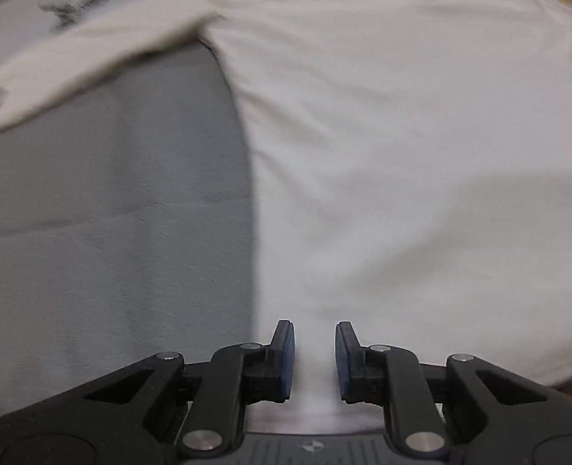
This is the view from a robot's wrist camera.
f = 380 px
farther item, point (334,43) vs the grey mat @ (97,203):
point (334,43)
